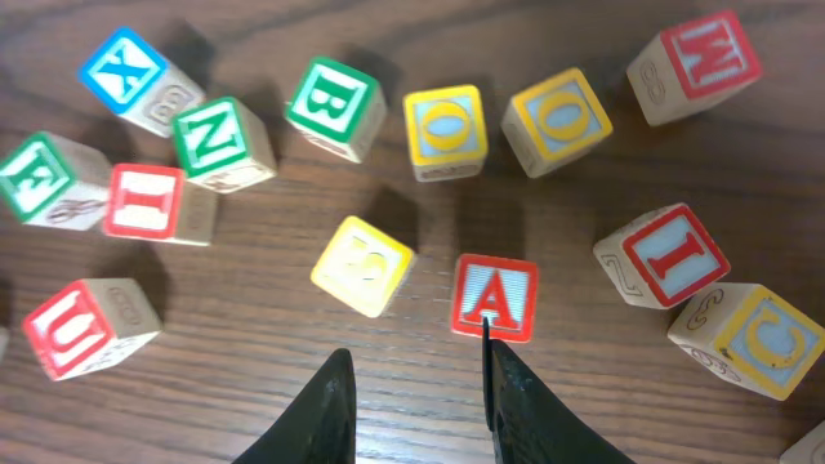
(1) If pixel rows were numbered from the bottom of the photo upward, which of the yellow block at column 365, row 263 or the yellow-edged block at column 442, row 110 would sit on a higher-numbered row?
A. the yellow block
B. the yellow-edged block
Solution: B
(2) In a horizontally mirrored copy of this shot, the yellow block at column 365, row 263 sits on which side of the red-edged block at column 496, row 281, right or left?
A. right
B. left
Solution: A
(3) Reading the scene right to left like a line of text, which comes first, the yellow block at column 365, row 263 or the red-edged block at column 496, row 281?
A. the red-edged block
B. the yellow block
Solution: A
